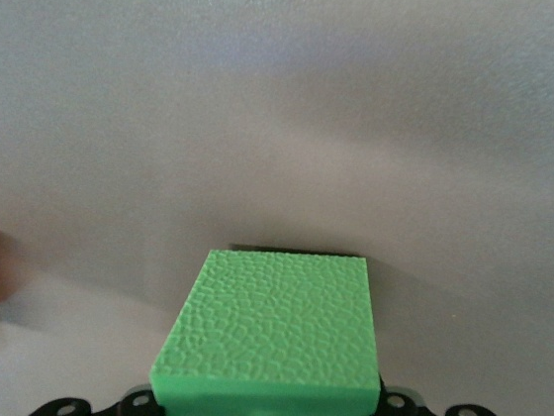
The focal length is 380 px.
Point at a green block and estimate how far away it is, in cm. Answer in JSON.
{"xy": [264, 373], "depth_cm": 9.8}
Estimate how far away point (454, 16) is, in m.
0.11
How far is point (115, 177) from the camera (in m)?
0.15
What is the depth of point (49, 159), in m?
0.16
